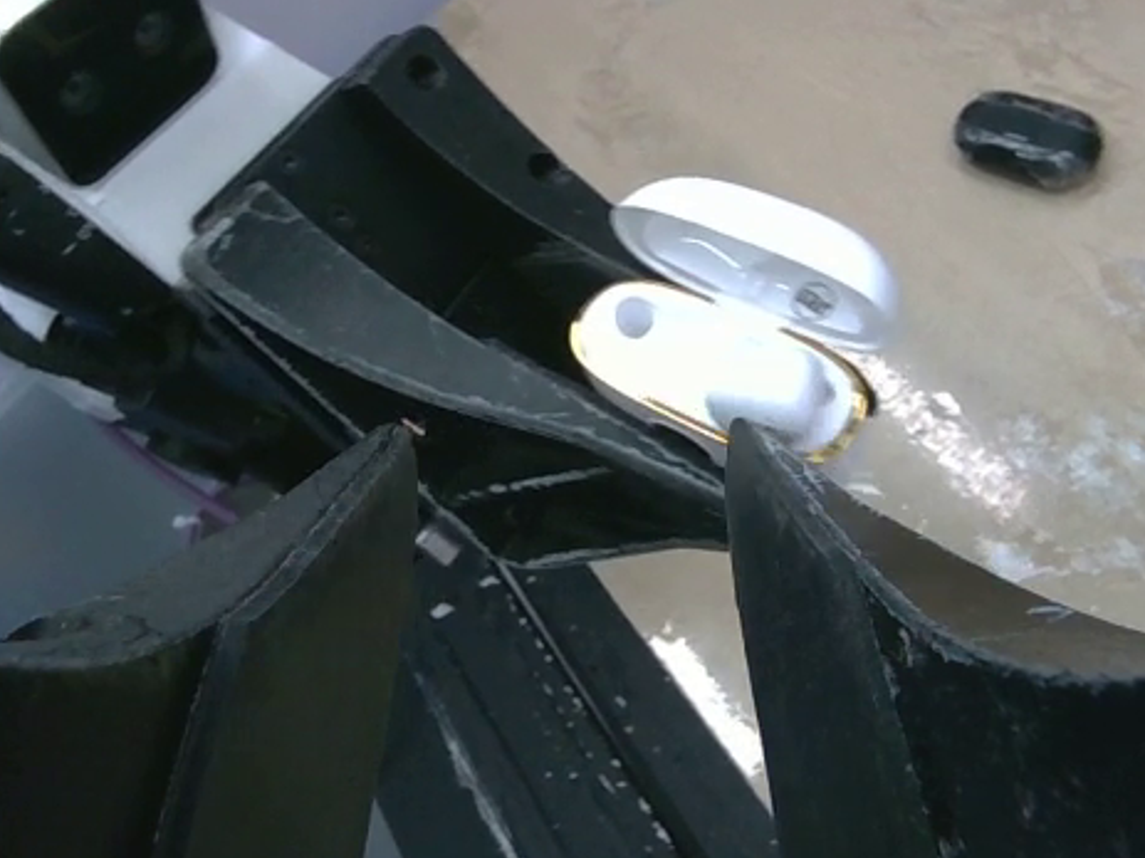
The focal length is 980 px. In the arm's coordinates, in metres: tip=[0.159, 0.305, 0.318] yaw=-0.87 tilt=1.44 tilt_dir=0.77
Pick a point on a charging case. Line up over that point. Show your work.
Charging case: at (772, 288)
Going straight down, the gripper lands at: (660, 521)
Error right in the image ≈ 0.031 m
Error up in the image ≈ 0.030 m
Image right, in the arm's axes = (cos(yaw), sin(yaw)) = (cos(-0.87), sin(-0.87)) = (0.645, -0.764)
Image up, in the arm's axes = (-sin(yaw), cos(yaw)) = (0.764, 0.645)
Move = error right × image right + error up × image up = 0.031 × (0.645, -0.764) + 0.030 × (0.764, 0.645) = (0.043, -0.004) m
New position = tip + move = (0.159, 0.305) + (0.043, -0.004) = (0.202, 0.301) m
Distance to move = √(0.043² + (-0.004)²) = 0.043 m
Lined up already (within 0.02 m)? 0.043 ≥ 0.02, so no
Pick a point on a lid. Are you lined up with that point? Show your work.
Lid: at (735, 243)
Going straight down, the gripper lands at: (660, 521)
Error right in the image ≈ 0.028 m
Error up in the image ≈ 0.034 m
Image right, in the arm's axes = (cos(yaw), sin(yaw)) = (cos(-0.87), sin(-0.87)) = (0.645, -0.764)
Image up, in the arm's axes = (-sin(yaw), cos(yaw)) = (0.764, 0.645)
Move = error right × image right + error up × image up = 0.028 × (0.645, -0.764) + 0.034 × (0.764, 0.645) = (0.044, 0.001) m
New position = tip + move = (0.159, 0.305) + (0.044, 0.001) = (0.203, 0.306) m
Distance to move = √(0.044² + 0.001²) = 0.044 m
Lined up (within 0.02 m)? 0.044 ≥ 0.02, so no
